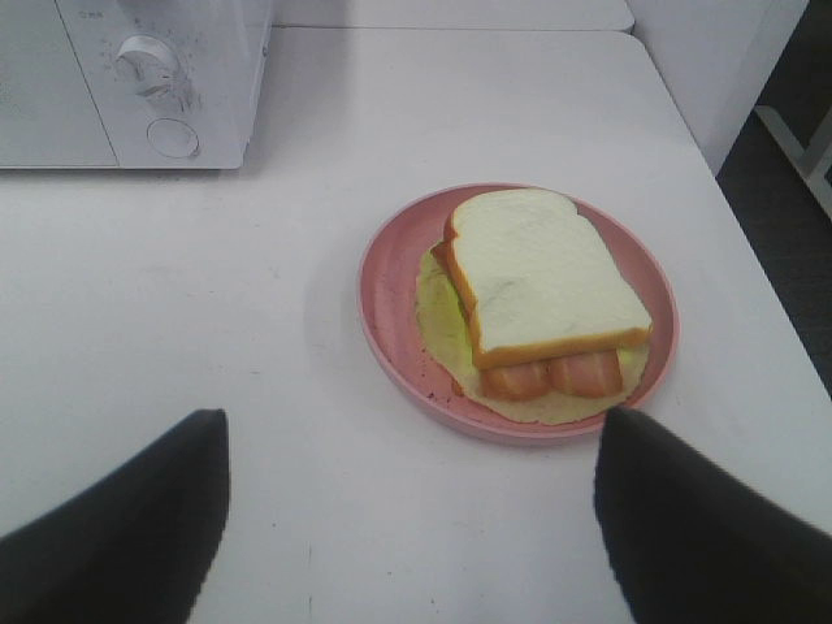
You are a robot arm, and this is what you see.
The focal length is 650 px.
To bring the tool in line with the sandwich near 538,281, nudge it right.
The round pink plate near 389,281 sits 33.3 centimeters from the gripper's fingertips.
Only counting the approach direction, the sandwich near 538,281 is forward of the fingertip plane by 27.2 centimeters.
